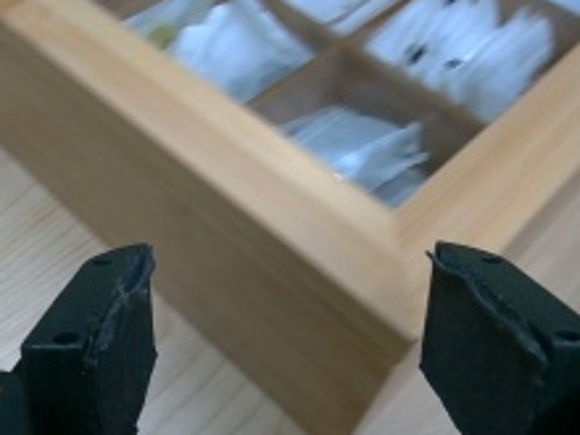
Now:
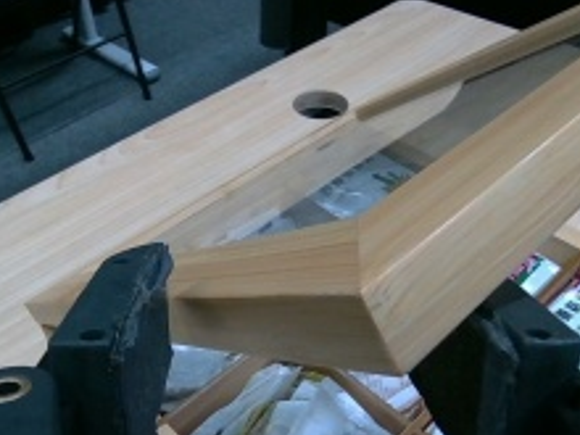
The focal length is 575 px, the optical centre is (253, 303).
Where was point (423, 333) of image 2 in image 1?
moved
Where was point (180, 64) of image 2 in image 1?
out of view
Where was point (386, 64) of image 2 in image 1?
out of view
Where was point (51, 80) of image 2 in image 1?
out of view
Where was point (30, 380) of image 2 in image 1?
on the gripper
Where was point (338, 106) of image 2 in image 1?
out of view
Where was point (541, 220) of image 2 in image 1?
moved
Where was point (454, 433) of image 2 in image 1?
on the gripper
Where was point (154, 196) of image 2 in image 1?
out of view
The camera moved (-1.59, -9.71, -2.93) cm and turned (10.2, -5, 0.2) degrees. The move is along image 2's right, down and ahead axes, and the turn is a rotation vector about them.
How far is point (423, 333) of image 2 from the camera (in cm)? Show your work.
Same point in image 1: it moved, so can't triangulate
Estimated depth ≈ 8.1 cm
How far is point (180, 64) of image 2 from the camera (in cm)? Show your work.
Same point in image 1: out of view, so can't triangulate
Estimated depth ≈ 197.8 cm
